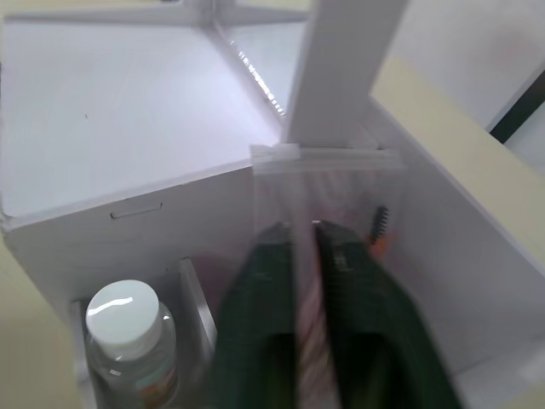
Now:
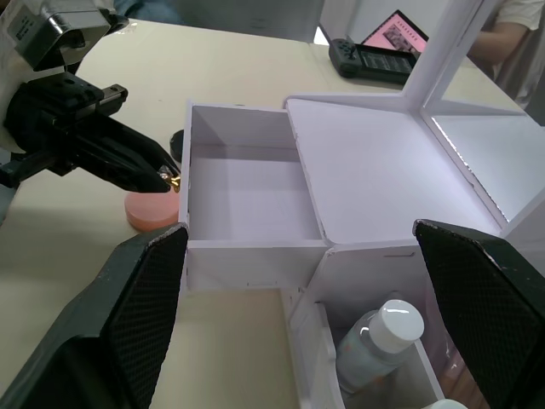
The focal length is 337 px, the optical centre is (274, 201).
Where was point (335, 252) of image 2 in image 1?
[10, 231]
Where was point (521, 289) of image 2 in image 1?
on the gripper
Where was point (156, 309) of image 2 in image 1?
on the gripper
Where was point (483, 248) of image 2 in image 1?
on the gripper
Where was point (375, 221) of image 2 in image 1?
[104, 169]
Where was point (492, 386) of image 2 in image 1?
on the gripper
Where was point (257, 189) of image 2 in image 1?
out of view
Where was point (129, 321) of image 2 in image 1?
on the gripper
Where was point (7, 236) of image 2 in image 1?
out of view
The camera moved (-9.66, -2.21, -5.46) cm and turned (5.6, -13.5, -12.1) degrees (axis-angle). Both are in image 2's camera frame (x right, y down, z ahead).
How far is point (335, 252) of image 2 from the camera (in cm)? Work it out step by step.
In image 1: (10, 231)
Lens distortion: small
Without the rotation = (10, 231) rotated by (-5.6, 13.5, 12.1) degrees = (115, 217)
Shift in x = 115 - 335 = -220 px
Pixels from centre = 115 - 274 = -159 px
Depth = (focal length * move right - pixels from centre * move ahead) / shift = (337 * (-9.66) - (-159) * (-5.46)) / (-220) = (-3255.42 - 868.14) / (-220) = -4123.56 / (-220) = 18.7 cm
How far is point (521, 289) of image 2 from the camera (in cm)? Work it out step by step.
In image 1: it moves with the camera, so can't triangulate
Depth by eye: about 6.2 cm
